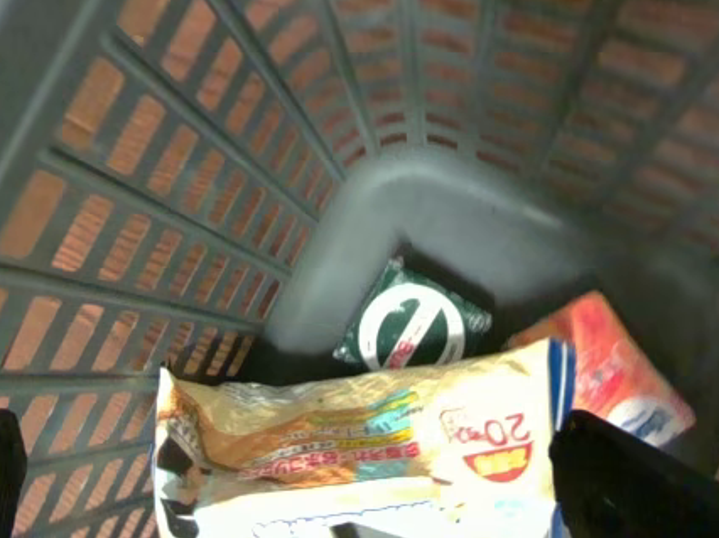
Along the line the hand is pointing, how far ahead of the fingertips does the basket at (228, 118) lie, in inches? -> 5.7 in.
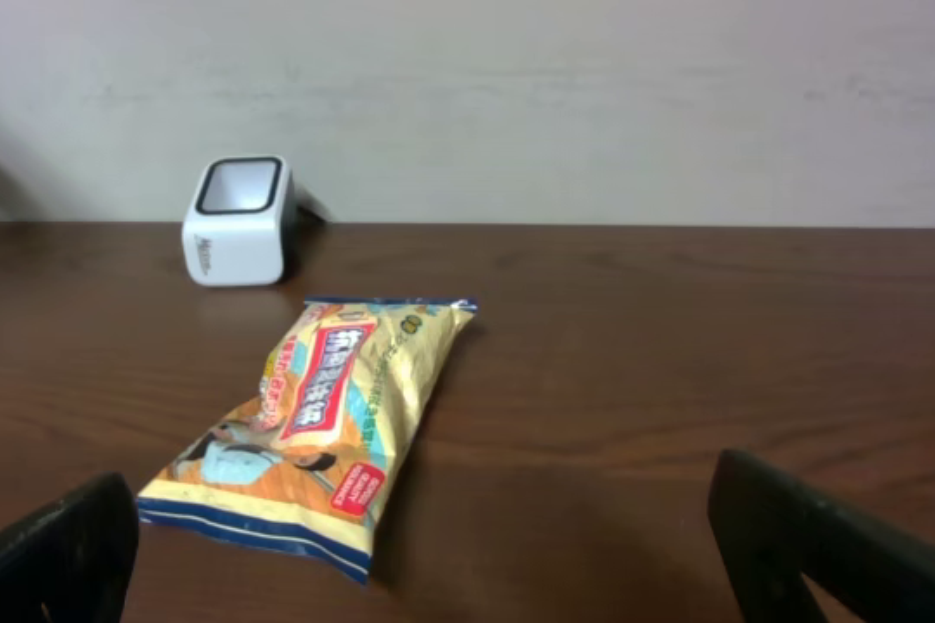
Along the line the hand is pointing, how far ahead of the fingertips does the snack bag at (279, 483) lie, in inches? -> 5.0 in.
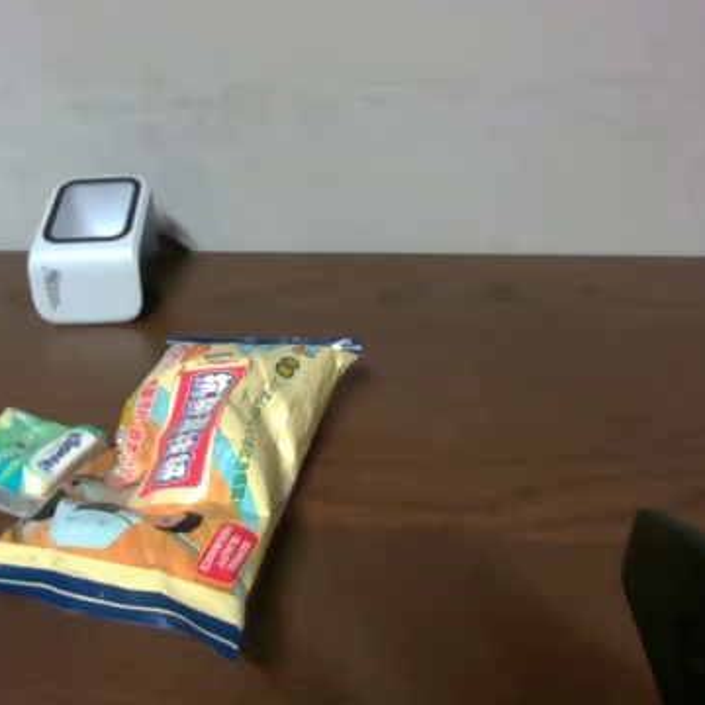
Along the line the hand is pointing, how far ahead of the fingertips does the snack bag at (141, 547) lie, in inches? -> 5.0 in.
